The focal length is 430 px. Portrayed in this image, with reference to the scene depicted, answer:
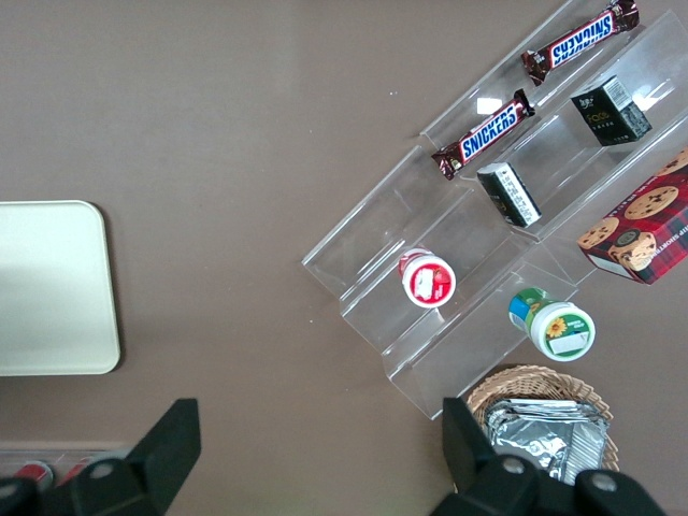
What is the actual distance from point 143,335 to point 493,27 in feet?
2.10

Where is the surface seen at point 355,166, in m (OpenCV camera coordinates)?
(0.006, -0.121, 0.579)

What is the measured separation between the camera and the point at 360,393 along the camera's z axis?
2.083 ft

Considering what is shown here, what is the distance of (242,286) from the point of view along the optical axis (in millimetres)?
608

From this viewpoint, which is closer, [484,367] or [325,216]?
[484,367]

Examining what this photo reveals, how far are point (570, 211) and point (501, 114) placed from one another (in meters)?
0.13

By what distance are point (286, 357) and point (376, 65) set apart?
424mm

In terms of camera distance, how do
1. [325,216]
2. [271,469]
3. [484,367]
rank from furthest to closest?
[271,469], [325,216], [484,367]

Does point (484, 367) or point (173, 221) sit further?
point (173, 221)

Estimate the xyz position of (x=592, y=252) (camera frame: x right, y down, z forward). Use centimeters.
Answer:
(22.2, -0.3, 39.2)

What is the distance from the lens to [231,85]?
22.19 inches

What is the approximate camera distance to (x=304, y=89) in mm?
563

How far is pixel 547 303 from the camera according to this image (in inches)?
15.27

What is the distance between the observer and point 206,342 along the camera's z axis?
62.3 centimetres

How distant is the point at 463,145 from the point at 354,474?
1.666 ft

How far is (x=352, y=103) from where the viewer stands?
1.855 ft

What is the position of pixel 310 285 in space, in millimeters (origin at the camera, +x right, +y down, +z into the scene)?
(-58, 44, 608)

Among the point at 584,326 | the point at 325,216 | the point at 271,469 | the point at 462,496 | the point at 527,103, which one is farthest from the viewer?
the point at 271,469

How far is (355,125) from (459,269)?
24.5cm

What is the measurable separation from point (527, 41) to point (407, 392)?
0.47m

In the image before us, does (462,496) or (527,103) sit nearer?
(462,496)

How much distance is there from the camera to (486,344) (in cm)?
52.2

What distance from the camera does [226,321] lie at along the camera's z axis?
617 millimetres
